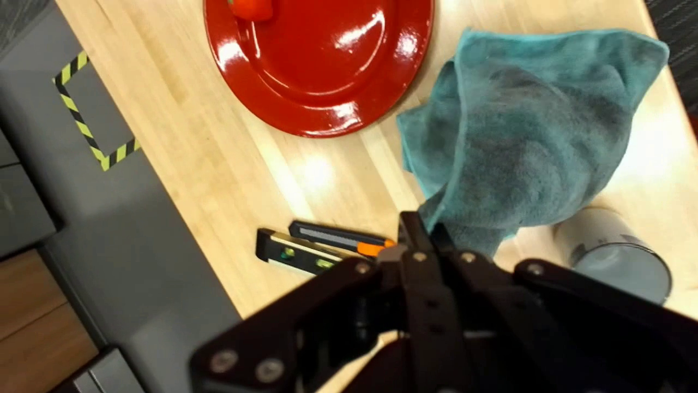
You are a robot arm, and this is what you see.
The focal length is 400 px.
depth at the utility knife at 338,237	511 millimetres
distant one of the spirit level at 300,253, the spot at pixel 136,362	the spot at pixel 136,362
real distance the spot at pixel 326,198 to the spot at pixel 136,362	2430 millimetres
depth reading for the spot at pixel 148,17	505 millimetres
